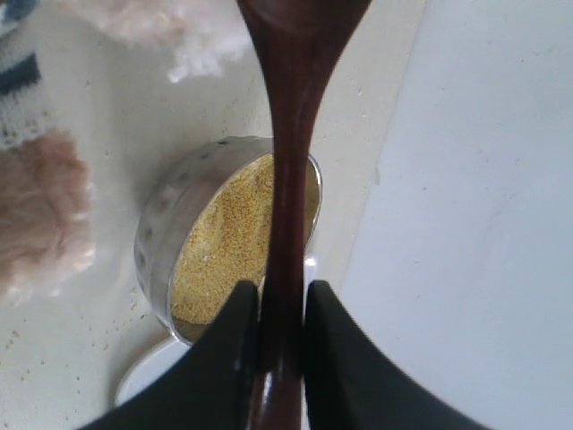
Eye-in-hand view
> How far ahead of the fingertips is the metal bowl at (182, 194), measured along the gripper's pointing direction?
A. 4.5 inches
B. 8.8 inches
A
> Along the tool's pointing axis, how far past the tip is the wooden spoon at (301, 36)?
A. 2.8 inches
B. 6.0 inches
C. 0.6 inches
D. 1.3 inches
C
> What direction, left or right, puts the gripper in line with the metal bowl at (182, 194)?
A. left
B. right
A
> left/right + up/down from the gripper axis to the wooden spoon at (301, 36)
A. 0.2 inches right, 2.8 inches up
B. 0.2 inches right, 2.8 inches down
A
